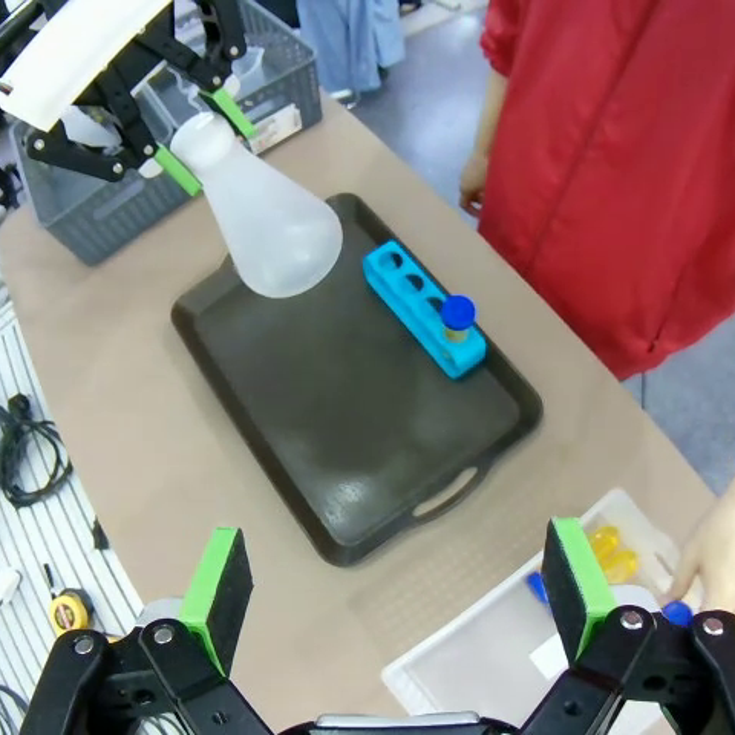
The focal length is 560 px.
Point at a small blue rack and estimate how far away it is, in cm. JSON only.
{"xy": [415, 299], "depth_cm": 60.0}
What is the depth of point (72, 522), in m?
0.739
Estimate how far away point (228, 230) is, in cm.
34.2
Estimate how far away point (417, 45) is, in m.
2.133
